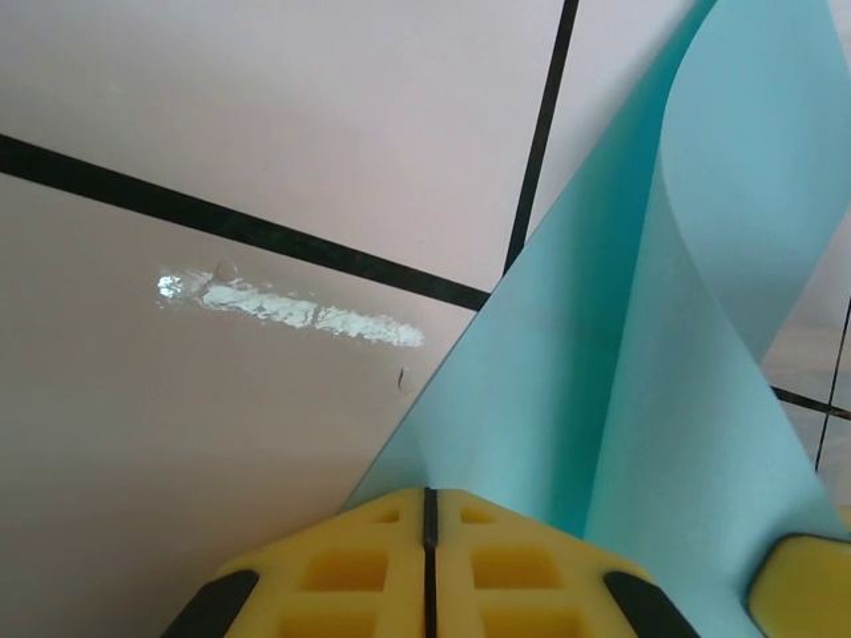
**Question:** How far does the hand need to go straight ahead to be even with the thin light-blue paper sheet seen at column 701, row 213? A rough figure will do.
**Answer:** 6 cm

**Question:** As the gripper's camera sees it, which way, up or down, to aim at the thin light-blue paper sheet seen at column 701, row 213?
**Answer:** up

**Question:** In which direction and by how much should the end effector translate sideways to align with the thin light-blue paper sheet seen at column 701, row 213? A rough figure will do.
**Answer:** 7 cm right

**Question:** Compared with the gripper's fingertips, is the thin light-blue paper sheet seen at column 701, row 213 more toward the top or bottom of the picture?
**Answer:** top

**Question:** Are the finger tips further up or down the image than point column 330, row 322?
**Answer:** down

